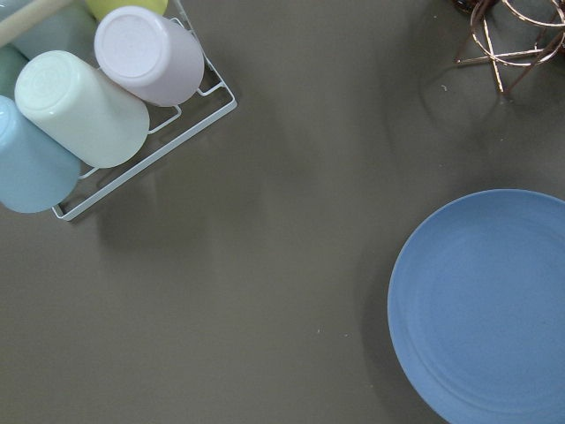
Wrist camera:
Question: How far is the point at (146, 130) away from the cup rack @ (153, 159)?
Answer: 0.086m

Question: If you measured straight from the point at (274, 142) to the blue plate @ (485, 309) with a ruler, what would you get?
Answer: 0.264m

Question: Depth to the blue plate @ (485, 309), please.
Answer: 0.383m

Question: How far does the point at (368, 14) sit from the point at (71, 197)?
Answer: 0.382m

Question: Roughly how far is the point at (445, 283) from the point at (166, 297) in the actual scene?
Answer: 0.274m

Question: The cup rack @ (153, 159) is how far from the camera?
Answer: 0.439m

Question: What's the distance to the point at (445, 283) from the camera position?
Answer: 0.390m

